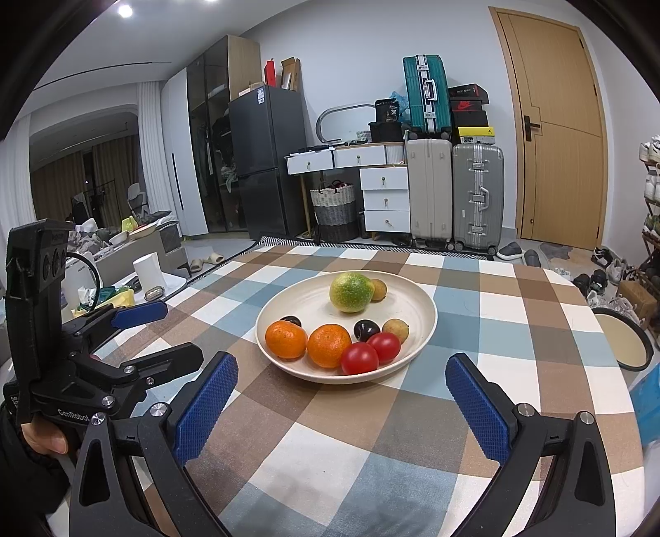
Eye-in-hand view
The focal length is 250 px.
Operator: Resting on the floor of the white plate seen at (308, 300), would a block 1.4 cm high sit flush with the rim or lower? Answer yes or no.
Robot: Yes
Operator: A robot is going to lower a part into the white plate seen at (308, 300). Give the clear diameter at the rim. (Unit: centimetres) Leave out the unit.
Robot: 18.9
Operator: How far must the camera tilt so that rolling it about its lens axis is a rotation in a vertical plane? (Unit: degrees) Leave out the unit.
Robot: 24
